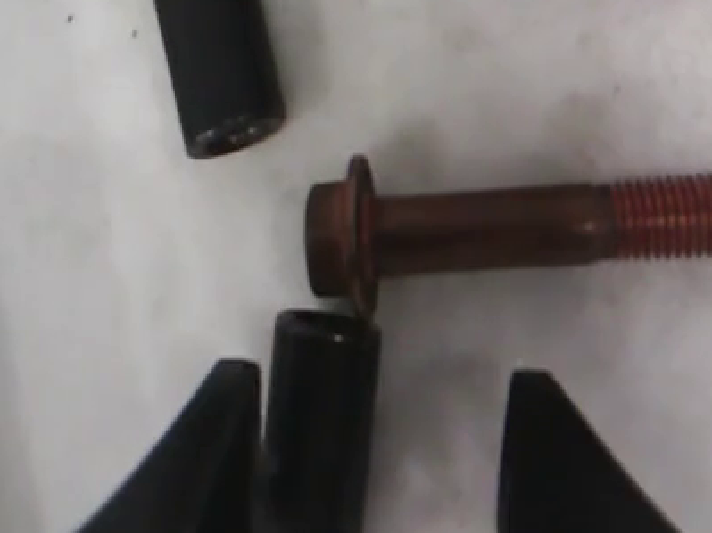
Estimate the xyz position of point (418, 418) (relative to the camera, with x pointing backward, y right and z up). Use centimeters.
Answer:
(-14.0, 1.0, -2.3)

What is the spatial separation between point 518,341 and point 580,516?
0.05 metres

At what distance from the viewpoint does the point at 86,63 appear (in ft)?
0.50

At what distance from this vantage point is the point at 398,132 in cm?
13.7

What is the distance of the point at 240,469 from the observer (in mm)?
106

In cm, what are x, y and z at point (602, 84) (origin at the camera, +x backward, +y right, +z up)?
(-13.0, 3.7, 2.7)

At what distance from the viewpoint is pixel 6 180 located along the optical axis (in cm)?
15.8

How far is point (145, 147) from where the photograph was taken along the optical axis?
0.15 meters

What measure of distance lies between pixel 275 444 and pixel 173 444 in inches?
1.40

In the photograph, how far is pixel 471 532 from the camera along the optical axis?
0.460ft

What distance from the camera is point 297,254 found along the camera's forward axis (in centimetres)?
14.4

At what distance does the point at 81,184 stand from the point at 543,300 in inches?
3.21

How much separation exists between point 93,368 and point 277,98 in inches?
2.33

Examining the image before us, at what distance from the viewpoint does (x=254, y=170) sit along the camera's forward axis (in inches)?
5.73
